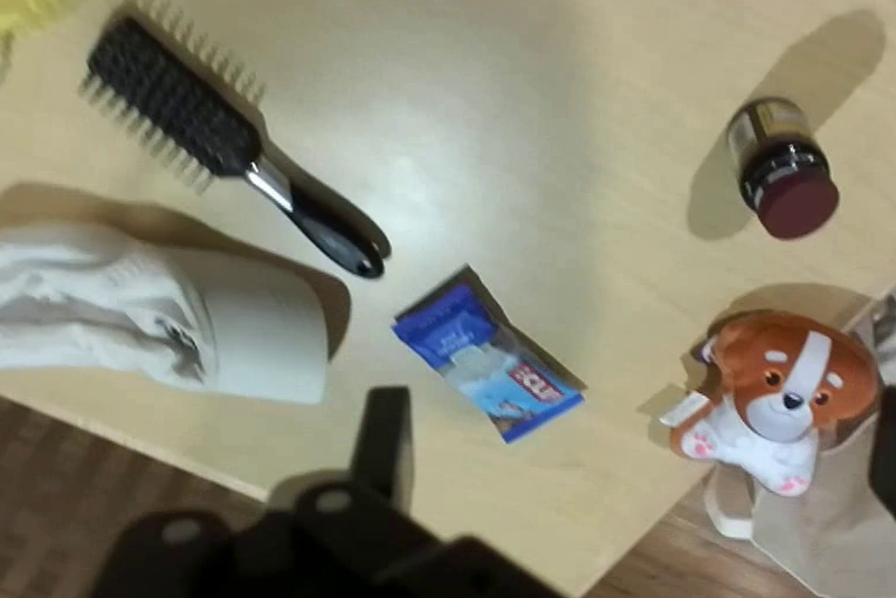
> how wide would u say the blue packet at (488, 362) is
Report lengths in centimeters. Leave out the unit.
6.0
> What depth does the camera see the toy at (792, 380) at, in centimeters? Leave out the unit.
55.2
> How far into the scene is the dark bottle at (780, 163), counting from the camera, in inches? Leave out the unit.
17.3
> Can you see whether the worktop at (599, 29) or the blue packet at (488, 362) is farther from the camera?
blue packet
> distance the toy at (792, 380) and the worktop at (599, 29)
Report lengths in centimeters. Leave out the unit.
25.1
